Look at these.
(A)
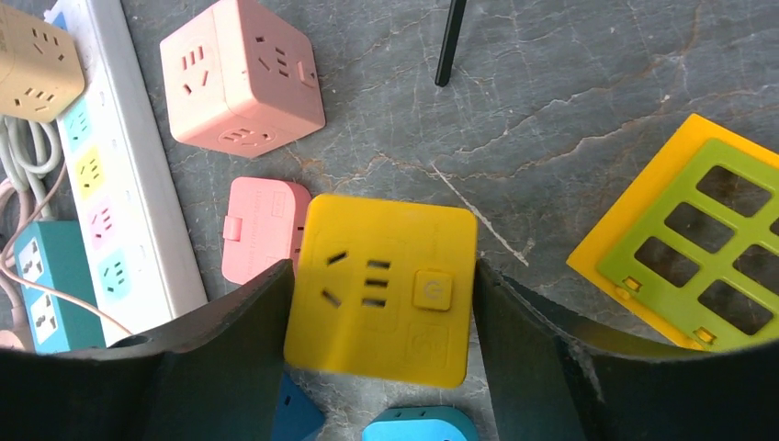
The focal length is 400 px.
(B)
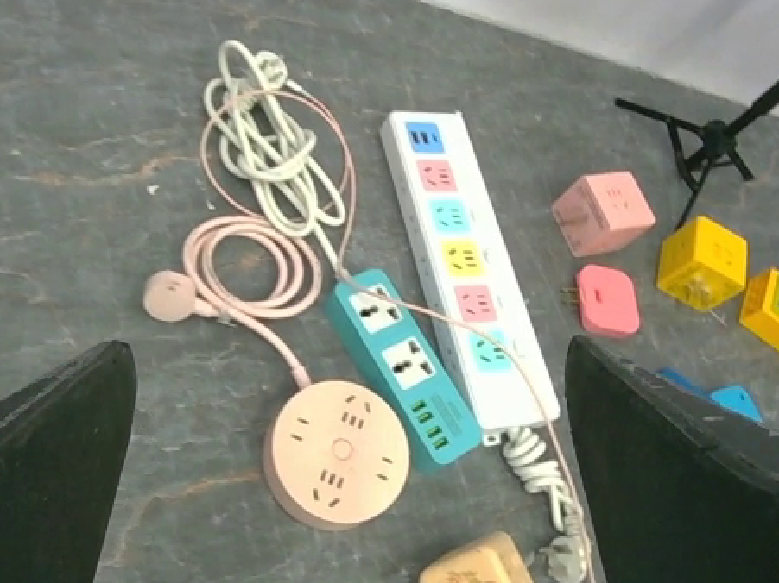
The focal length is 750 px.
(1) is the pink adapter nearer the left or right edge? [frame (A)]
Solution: Left
